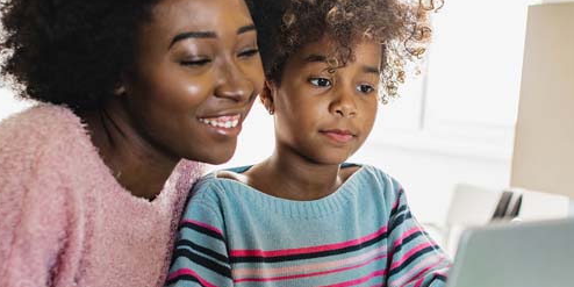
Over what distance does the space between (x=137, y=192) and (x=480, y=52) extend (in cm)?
250

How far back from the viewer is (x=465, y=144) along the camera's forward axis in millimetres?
3045

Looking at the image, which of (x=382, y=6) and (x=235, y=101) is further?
(x=382, y=6)

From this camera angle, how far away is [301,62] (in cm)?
101

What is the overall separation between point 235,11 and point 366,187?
445mm

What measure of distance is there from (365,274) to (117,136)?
461 mm

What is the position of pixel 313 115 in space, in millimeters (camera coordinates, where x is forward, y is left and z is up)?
(995, -36, 38)

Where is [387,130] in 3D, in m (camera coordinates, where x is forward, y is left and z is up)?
(3.39, -0.47, 0.06)

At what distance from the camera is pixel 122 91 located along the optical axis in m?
0.77

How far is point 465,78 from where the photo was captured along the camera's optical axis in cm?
312

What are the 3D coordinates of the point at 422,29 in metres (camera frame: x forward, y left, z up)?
(1.13, -0.21, 0.18)

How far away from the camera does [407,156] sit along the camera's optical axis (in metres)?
3.31

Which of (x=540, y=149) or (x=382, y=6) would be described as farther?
(x=540, y=149)

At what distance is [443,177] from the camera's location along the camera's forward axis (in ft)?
10.4

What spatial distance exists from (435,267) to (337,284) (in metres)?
0.16

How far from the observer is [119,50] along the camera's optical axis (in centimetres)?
74

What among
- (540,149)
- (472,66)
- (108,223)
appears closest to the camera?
(108,223)

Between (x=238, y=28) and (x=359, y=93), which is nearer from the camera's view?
(x=238, y=28)

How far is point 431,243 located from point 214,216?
0.39m

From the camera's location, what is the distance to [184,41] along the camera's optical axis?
738 mm

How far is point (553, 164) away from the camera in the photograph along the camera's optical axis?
64.4 inches

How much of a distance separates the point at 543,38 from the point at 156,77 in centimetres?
116

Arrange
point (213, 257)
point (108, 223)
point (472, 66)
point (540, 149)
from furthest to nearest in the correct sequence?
point (472, 66) → point (540, 149) → point (213, 257) → point (108, 223)
